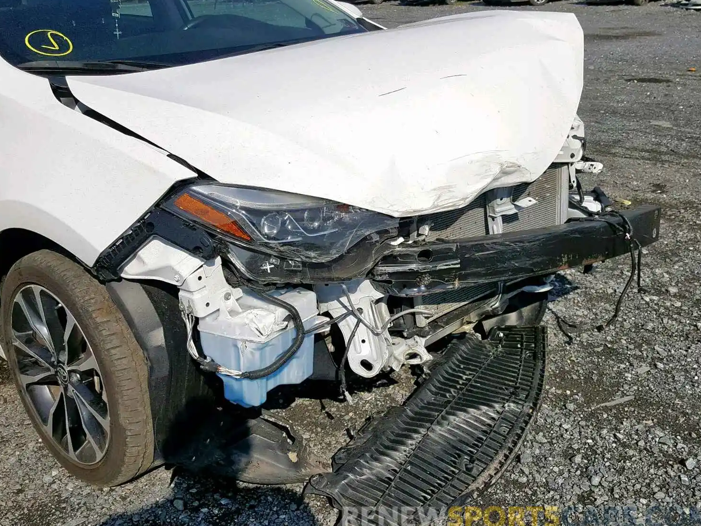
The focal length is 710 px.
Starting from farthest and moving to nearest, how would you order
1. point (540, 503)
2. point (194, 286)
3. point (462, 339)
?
point (462, 339)
point (540, 503)
point (194, 286)

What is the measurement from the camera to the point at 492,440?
2.83 m

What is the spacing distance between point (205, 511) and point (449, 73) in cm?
184

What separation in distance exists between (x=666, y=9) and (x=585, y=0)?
95.0 inches

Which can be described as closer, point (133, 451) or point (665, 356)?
point (133, 451)

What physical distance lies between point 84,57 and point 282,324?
1419 millimetres

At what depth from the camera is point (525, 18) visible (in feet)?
10.1

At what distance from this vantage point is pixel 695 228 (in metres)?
4.89

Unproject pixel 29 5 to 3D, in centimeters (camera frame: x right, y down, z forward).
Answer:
(-135, -109, 298)

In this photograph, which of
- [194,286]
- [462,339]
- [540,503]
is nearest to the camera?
[194,286]

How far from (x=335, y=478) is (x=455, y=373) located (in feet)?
2.86

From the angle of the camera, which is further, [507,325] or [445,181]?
[507,325]

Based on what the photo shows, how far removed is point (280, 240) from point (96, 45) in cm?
137

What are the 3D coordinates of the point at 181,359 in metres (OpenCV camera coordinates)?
(-0.58, 0.33, 2.42)

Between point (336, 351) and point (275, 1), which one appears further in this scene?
point (275, 1)

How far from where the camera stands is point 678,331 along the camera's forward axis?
12.1 ft

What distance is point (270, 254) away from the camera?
217cm

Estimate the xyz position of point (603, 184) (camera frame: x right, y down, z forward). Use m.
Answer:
(2.09, -0.65, 5.84)

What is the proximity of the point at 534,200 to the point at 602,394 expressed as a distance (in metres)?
1.02

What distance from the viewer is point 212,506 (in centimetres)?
263

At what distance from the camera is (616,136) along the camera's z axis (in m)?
7.17

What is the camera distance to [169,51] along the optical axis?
296 cm

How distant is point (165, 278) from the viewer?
223cm
